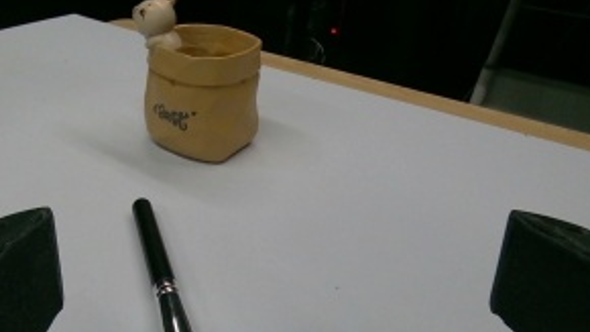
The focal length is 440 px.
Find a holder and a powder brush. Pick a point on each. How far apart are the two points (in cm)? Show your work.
Holder: pixel (206, 94), depth ≈ 28.5 cm
Powder brush: pixel (175, 318), depth ≈ 19.0 cm
Gap across the image ≈ 12.0 cm
Depth gap = 28.5 − 19.0 = 9.5 cm
Straight-line distance = √(gap across the image² + depth gap²) = √(12.0² + 9.5²) = 15.3 cm
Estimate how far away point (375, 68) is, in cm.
175.5
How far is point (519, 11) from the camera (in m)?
1.354
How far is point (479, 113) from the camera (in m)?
0.453
